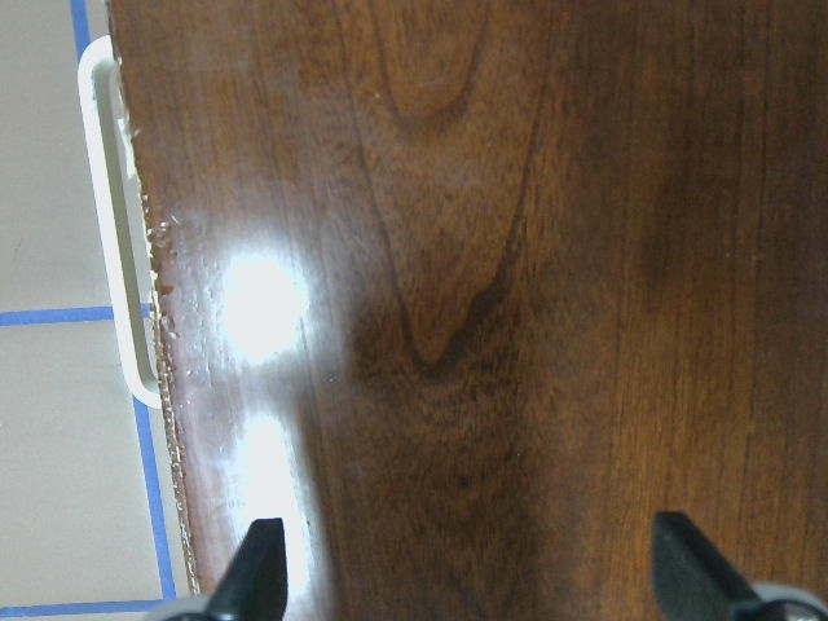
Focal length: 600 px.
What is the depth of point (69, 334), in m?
0.439
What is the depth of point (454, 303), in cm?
22.2
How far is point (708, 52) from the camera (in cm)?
20.6
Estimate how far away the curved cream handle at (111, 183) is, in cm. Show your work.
Physical size ≈ 16.0 cm
Edge pixels: (93, 42), (139, 400)
Size in the image = √((139 - 93)² + (400 - 42)²) = 361 px
Distance = focal length · physical size / size in the image = 600 · 16.0 / 361 = 26.6 cm
